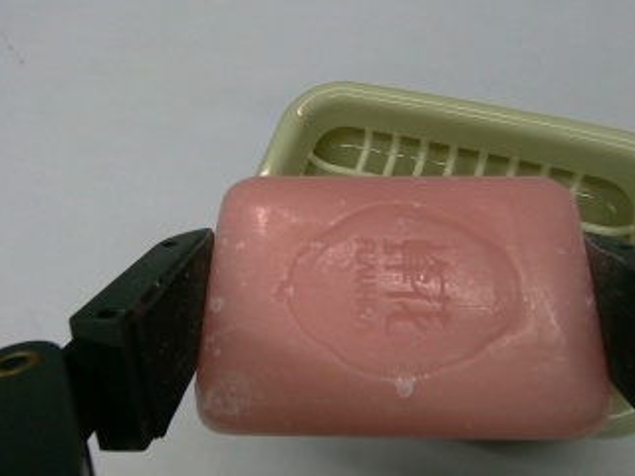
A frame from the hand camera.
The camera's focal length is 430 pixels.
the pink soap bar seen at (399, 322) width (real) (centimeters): 5
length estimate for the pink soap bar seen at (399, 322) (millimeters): 74
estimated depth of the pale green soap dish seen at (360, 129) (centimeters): 15
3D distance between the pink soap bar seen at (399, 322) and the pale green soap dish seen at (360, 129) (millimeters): 89
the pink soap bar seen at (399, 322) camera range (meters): 0.08
